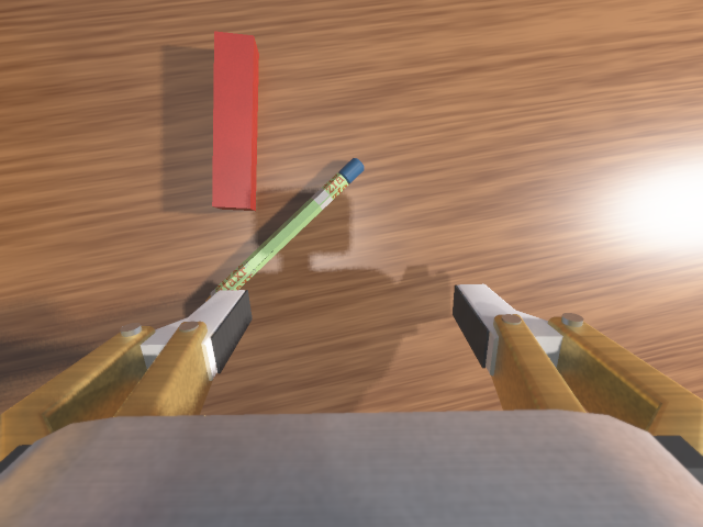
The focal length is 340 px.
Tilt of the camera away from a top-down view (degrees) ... 8°
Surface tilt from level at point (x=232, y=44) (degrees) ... 0°
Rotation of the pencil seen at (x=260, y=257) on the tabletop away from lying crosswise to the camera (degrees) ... 44°
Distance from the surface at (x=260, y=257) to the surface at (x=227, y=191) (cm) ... 3.2 cm
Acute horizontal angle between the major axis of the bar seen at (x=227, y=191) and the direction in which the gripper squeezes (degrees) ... 86°
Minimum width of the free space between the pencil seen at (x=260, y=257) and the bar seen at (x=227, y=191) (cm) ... 1.3 cm
